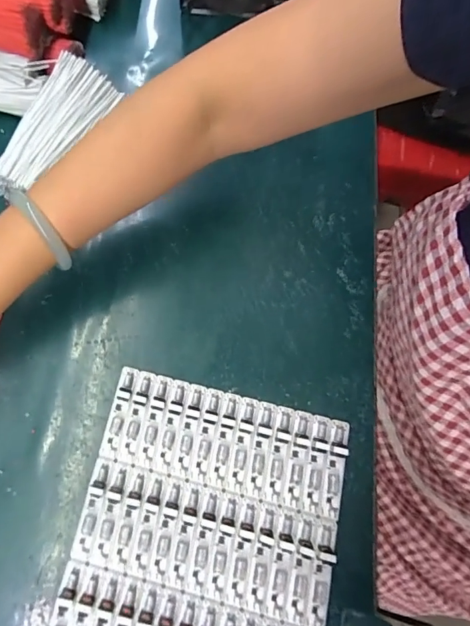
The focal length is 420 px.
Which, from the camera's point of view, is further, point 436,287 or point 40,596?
point 40,596

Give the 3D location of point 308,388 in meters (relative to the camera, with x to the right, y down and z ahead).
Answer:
(0.055, 0.062, 0.376)

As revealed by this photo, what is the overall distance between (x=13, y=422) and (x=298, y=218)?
12.48 inches

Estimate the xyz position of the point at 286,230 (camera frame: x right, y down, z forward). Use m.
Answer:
(0.041, -0.080, 0.405)

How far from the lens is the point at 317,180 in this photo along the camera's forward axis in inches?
17.00

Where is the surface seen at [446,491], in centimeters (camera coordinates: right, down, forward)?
(17.0, 14.9, 39.9)

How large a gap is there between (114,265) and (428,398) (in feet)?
0.888

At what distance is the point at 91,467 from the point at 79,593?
0.283 ft

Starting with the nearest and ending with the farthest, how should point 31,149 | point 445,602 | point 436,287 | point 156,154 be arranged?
point 436,287, point 156,154, point 31,149, point 445,602

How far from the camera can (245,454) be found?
353mm

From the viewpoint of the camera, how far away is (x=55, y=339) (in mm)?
357

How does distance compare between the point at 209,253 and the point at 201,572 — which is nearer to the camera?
the point at 201,572

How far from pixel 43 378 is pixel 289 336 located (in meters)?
0.220

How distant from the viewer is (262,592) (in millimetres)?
336

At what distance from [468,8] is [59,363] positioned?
35.5 cm

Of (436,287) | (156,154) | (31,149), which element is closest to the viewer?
(436,287)

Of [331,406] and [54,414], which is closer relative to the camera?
[54,414]

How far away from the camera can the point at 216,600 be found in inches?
12.91

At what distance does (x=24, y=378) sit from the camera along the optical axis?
1.124ft

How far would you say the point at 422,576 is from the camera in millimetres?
462

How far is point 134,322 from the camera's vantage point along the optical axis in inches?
14.37

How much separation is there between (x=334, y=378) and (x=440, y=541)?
19.1cm

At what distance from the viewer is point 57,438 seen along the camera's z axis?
336 millimetres
